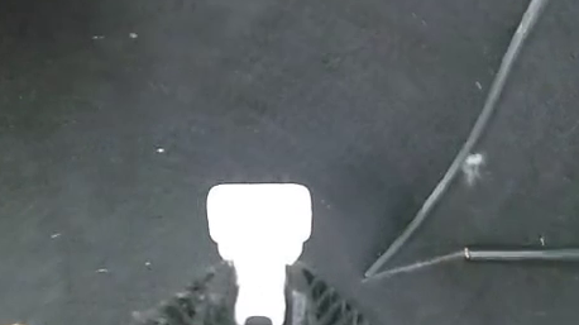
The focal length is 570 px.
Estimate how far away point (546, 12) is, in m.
0.208
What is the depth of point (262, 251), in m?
0.130
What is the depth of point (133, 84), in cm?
19.3
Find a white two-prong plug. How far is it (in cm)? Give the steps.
Pixel: (259, 234)
Opposite edges: (259, 183), (259, 315)
Apparent size = 315 − 183 = 132 px
Actual size ≈ 3.0 cm
Distance from the camera = focal length × actual size / apparent size = 570 × 3.0 / 132 = 13.0 cm
